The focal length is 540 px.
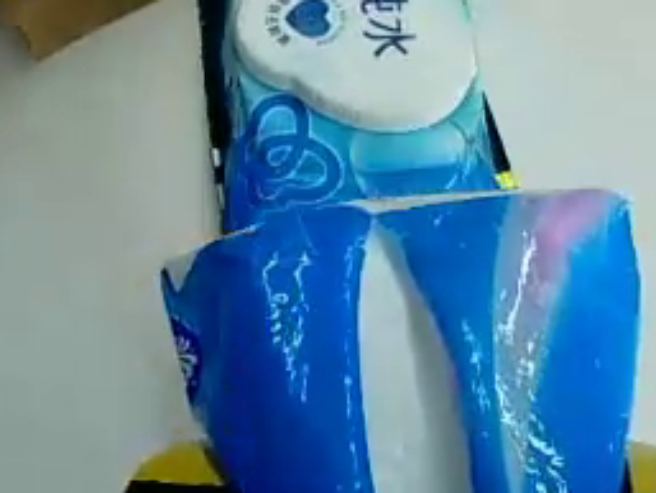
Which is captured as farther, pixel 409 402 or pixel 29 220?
pixel 29 220

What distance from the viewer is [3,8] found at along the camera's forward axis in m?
0.177

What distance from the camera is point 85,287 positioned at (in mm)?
194

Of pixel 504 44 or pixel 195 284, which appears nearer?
pixel 195 284

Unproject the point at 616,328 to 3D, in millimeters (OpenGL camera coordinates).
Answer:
(47, -15, -79)

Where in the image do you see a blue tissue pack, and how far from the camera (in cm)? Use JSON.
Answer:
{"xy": [409, 478], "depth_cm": 7.2}

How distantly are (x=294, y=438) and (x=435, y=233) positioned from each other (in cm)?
4.0

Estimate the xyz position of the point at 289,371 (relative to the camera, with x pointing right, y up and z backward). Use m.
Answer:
(-0.006, -0.019, -0.081)

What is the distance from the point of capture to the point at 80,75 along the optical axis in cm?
21.6

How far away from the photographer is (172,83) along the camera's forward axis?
217 mm

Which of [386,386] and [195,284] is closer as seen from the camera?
[386,386]

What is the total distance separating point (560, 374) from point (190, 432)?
0.476 feet

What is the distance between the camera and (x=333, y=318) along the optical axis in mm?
83

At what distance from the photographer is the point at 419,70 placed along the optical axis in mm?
148

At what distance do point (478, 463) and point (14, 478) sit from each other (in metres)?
0.188

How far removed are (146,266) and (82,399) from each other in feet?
0.186

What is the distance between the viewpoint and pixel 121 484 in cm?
17.6

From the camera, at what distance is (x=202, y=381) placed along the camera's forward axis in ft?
0.312

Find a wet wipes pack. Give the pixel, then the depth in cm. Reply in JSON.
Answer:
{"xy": [343, 44], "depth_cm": 14.9}
